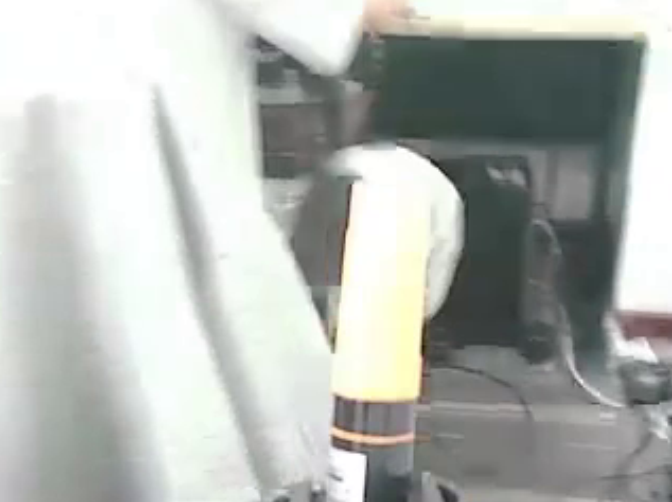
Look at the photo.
Q: From this vantage point, how far off is pixel (391, 481) in cm?
A: Approximately 12.8 centimetres.
Q: camera to pixel (575, 70) distance pls
Use cm.
A: Approximately 144.3 centimetres.
Q: Find the depth of pixel (13, 138). Use cm.
A: Approximately 61.5 centimetres.
Q: Based on this photo, what's the distance between pixel (49, 293) and pixel (575, 70) in cm?
A: Approximately 100.6 centimetres.
Q: Distance of pixel (132, 212) from camera < 38 centimetres?
A: No.
